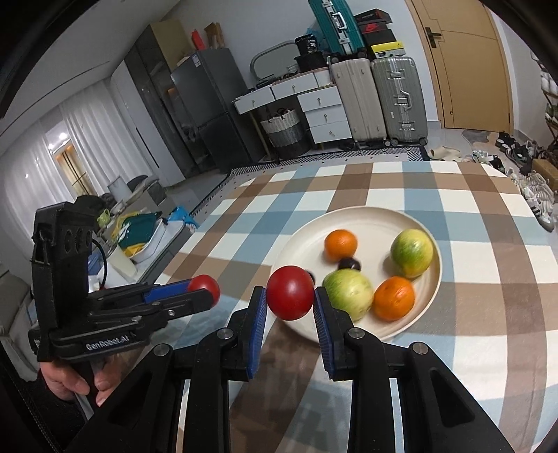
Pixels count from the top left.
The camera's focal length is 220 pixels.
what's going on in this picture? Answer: a black gripper is over a table with a checked cloth and a plate of fruit, in a cluttered room with suitcases and white drawers behind.
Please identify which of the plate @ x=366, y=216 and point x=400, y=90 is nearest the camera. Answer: the plate @ x=366, y=216
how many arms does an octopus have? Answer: an octopus has eight arms.
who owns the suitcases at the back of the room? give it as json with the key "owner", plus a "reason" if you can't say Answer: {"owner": null, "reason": "can't tell who owns the suitcases from a photo"}
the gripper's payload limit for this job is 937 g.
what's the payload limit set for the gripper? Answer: 937 g
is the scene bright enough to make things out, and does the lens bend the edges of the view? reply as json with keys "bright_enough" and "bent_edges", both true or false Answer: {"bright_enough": true, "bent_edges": true}
